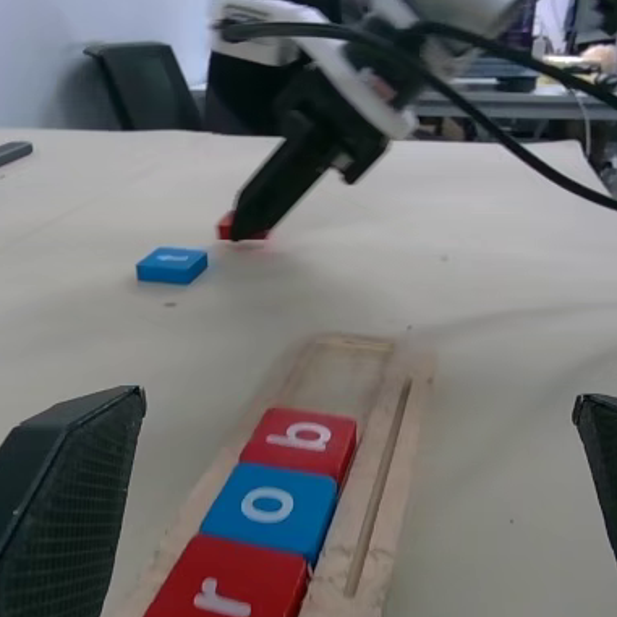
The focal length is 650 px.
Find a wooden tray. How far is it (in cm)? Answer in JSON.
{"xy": [371, 381], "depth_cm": 24.5}
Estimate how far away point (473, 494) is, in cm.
19.1
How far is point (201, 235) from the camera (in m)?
0.41
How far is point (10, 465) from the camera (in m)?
0.07
